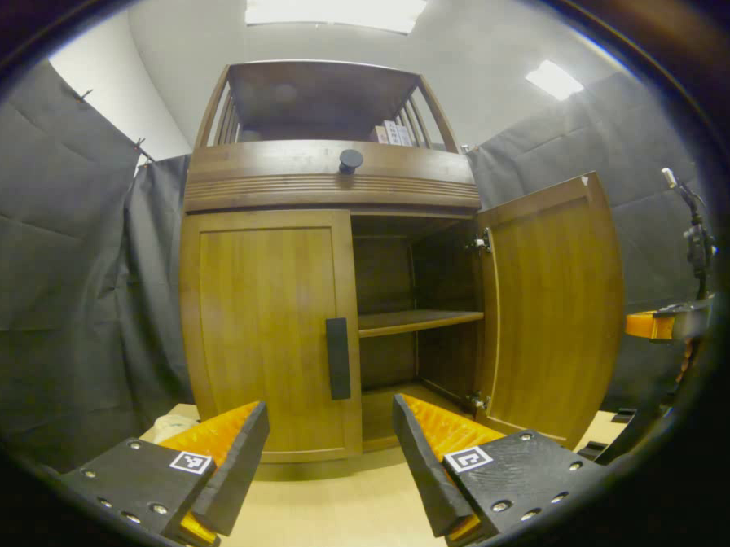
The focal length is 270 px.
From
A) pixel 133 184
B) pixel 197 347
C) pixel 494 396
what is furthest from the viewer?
pixel 133 184

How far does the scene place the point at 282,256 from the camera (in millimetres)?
389

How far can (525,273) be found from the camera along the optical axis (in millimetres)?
462

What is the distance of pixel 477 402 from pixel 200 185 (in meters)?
0.790

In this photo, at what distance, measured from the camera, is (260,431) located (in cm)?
12.2

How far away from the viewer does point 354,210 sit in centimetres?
44.7

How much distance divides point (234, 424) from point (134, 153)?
5.119ft

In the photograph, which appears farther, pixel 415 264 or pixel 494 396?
pixel 415 264

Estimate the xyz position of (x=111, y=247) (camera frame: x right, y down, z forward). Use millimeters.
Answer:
(-1075, -132, 718)

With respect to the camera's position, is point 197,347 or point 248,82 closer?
point 197,347

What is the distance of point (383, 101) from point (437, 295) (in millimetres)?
771

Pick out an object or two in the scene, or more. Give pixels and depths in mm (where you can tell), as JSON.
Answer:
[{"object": "cabinet", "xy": [330, 186], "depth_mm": 428}, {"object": "pale wooden table", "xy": [338, 510]}]

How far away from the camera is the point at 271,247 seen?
384 mm

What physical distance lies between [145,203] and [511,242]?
1411mm

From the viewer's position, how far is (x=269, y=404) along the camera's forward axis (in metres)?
0.365

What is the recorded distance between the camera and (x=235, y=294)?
1.182ft

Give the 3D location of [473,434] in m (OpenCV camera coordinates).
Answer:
(0.058, 0.088, 0.098)

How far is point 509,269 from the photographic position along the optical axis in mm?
496
